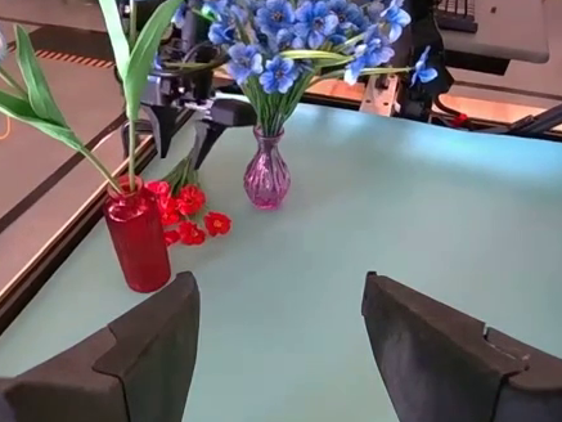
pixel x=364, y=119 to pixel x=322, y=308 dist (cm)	36
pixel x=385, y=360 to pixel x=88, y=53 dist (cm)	342
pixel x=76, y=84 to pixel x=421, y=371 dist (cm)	300
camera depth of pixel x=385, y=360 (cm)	9
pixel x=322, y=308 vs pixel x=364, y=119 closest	pixel x=322, y=308
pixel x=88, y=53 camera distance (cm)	295
